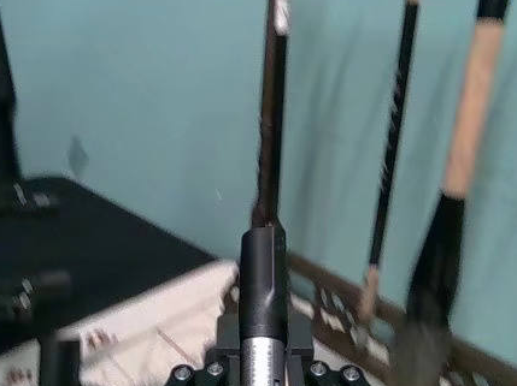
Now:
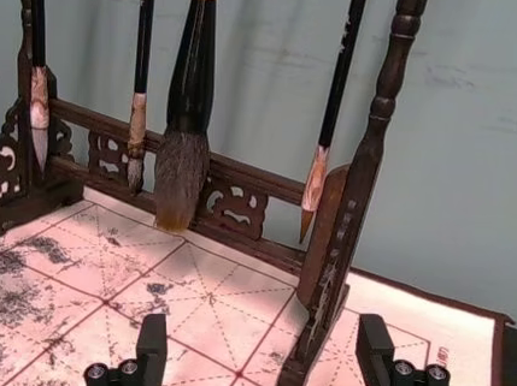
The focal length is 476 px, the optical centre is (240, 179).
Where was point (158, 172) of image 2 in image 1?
[394, 356]
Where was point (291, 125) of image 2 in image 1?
out of view
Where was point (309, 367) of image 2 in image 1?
out of view
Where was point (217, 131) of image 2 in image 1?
hidden
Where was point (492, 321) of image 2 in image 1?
out of view
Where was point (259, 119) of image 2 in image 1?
[493, 271]
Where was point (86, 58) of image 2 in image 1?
[303, 190]
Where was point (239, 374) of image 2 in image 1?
out of view
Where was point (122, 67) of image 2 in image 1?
[339, 202]
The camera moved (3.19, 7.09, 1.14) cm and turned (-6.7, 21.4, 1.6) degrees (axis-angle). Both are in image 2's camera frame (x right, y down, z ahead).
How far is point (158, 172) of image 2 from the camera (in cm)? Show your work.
In image 1: (394, 356)
Lens distortion: small
Corrected for the turn = (394, 356) rotated by (6.7, -21.4, -1.6) degrees = (213, 286)
Disparity in y = 286 - 172 = 114 px
Pixels from centre = 286 - 179 = 107 px
Depth = (focal length × move down - pixels from centre × move ahead) / disparity = (476 × 7.09 - 107 × 1.14) / 114 = (3374.84 - 121.98) / 114 = 3252.86 / 114 = 28.5 cm
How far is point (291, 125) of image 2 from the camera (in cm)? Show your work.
In image 1: out of view, so can't triangulate
Estimated depth ≈ 38.7 cm
